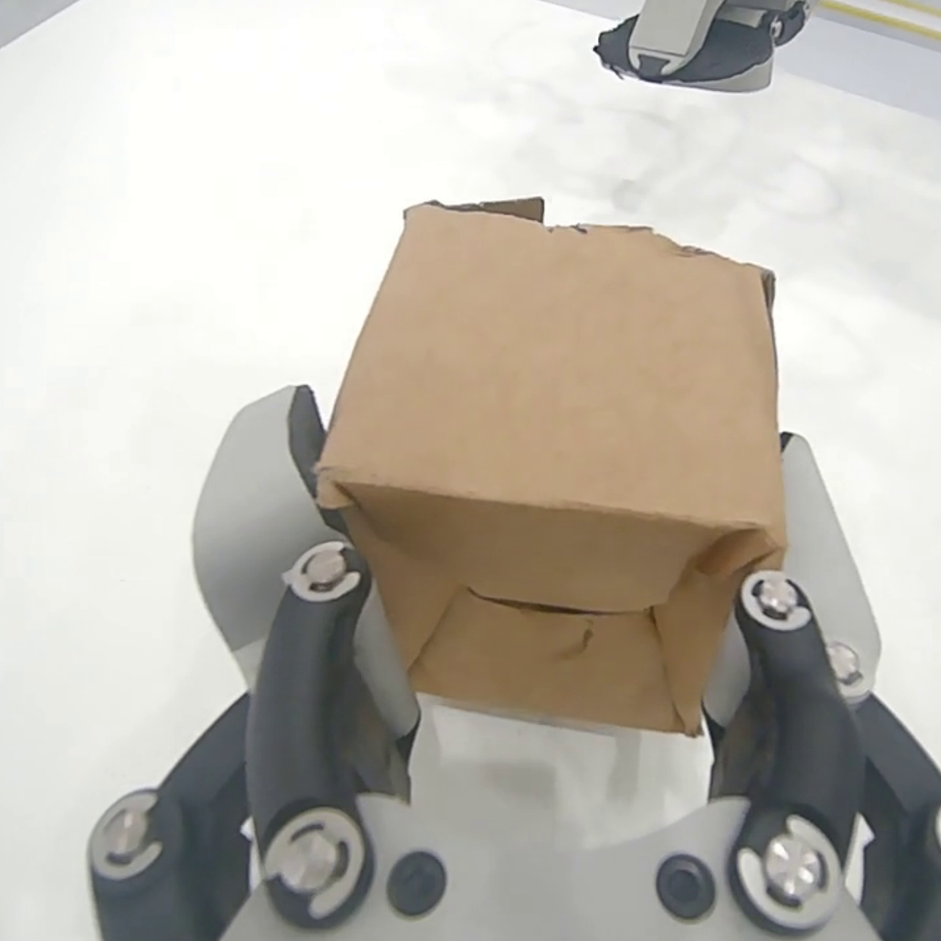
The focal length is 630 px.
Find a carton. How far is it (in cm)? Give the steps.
Position in the image: (558, 447)
Opposite edges: (326, 440), (781, 498)
Size in pixels = √((781 - 326)² + (498 - 440)²) = 459 px
True size ≈ 6.7 cm
Depth = focal length · true size / size in pixels = 630 · 6.7 / 459 = 9.2 cm
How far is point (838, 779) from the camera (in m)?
0.068
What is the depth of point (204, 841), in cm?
7.1
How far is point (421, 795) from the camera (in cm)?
14.9
